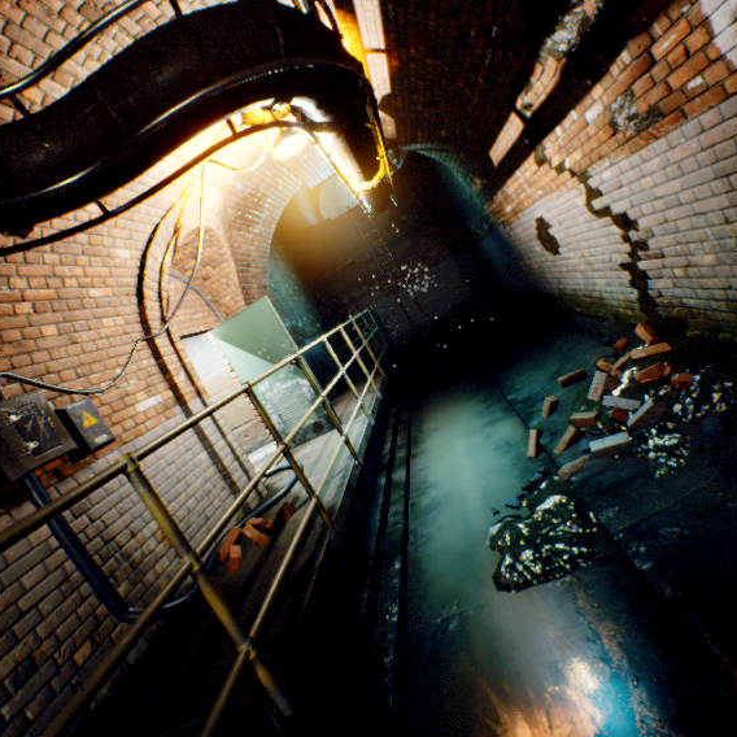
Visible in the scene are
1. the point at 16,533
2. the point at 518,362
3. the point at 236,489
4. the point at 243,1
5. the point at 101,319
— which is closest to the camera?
the point at 16,533

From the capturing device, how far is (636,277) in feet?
12.5

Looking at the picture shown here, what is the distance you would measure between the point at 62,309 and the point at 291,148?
2.83 meters

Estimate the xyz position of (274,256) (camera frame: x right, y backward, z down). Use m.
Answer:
(-2.38, -10.37, -2.85)

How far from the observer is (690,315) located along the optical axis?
3.36m

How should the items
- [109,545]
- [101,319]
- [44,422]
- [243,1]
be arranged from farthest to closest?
[101,319], [109,545], [44,422], [243,1]

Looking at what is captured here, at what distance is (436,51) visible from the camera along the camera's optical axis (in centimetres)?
390

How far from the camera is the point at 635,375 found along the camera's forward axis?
389 centimetres

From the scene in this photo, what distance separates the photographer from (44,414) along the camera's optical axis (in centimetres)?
274

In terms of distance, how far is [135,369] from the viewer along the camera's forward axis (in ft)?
13.1

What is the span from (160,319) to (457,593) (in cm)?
387

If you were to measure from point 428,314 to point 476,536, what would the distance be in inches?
360

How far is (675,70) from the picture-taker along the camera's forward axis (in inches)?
86.4

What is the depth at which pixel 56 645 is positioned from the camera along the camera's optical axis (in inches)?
97.1

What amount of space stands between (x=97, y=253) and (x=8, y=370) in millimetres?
1375

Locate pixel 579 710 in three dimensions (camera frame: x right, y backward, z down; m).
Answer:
(1.06, -2.16, 1.71)

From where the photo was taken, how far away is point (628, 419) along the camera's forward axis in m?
3.62

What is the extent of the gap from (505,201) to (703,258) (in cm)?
386

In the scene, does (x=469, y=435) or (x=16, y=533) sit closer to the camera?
(x=16, y=533)

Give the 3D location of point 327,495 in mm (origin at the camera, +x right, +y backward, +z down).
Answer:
(-370, -3785, 1130)

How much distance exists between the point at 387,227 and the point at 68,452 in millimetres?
10607

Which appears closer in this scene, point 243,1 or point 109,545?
point 243,1

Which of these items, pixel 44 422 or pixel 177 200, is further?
pixel 177 200
